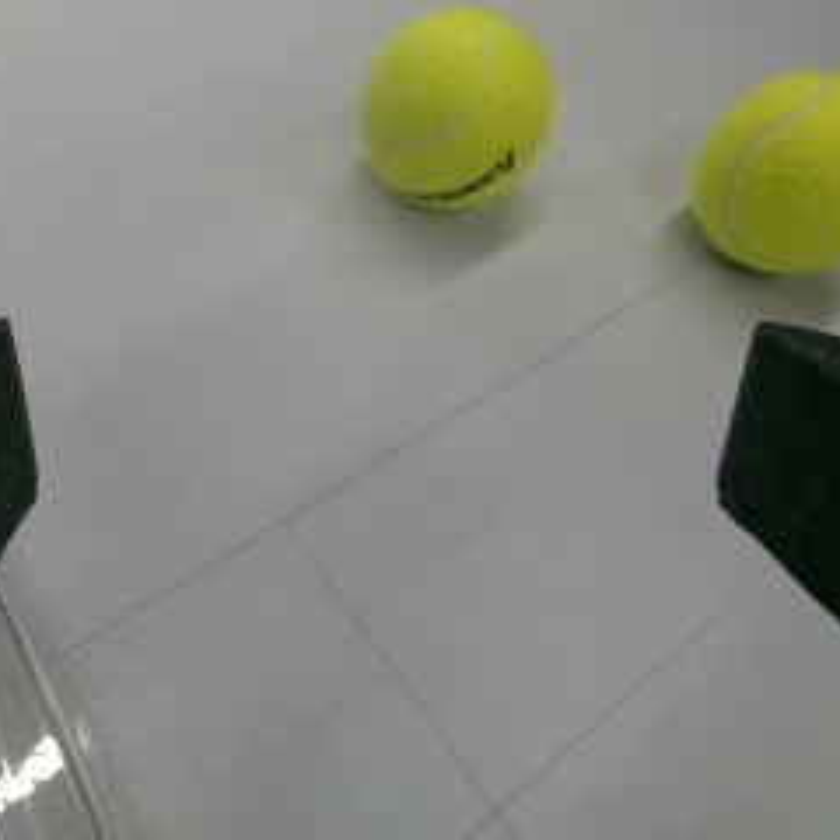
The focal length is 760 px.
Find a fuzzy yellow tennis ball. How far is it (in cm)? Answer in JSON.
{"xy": [810, 152], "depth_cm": 23.3}
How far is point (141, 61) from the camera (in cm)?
32.8
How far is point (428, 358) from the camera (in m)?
0.25
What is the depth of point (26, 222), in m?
0.27
